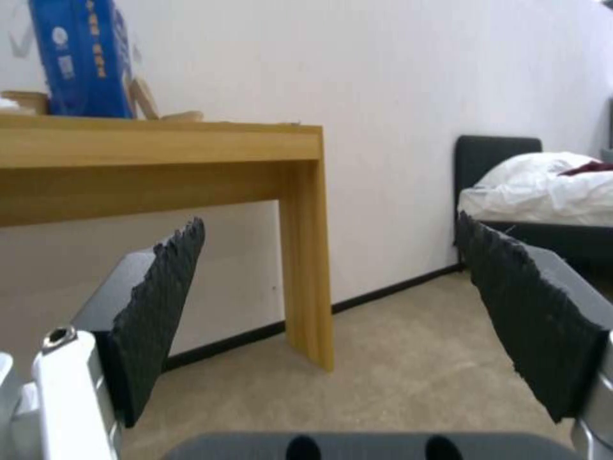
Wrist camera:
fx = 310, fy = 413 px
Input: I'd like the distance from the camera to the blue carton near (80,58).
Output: 3.0 feet
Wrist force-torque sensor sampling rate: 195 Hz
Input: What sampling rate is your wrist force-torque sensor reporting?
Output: 195 Hz
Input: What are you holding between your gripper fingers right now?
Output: Nothing
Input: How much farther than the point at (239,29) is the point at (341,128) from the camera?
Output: 1.1 feet
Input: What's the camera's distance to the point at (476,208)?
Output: 7.7 feet
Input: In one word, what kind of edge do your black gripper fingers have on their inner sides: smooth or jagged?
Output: Jagged
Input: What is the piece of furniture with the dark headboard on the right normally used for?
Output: Sleeping
